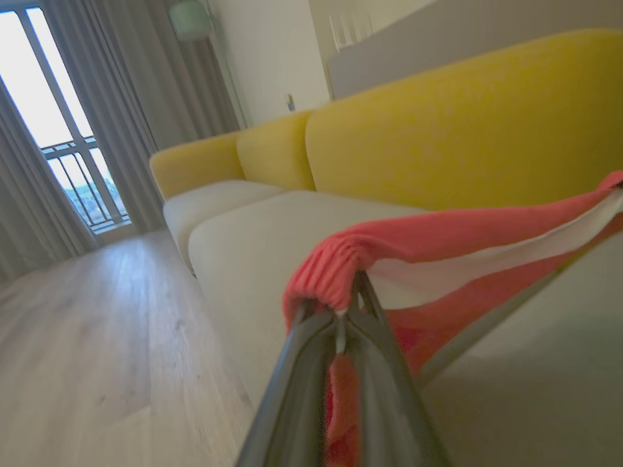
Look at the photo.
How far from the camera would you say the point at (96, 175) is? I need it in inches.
121.8 in, roughly.
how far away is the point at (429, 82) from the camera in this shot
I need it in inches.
Somewhere near 31.0 in.
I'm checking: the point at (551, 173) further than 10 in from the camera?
yes
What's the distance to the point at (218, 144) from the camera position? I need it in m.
Approximately 2.454 m.
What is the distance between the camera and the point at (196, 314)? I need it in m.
That's 1.342 m.
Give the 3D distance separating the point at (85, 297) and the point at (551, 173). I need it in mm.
Around 2255 mm, point to point.
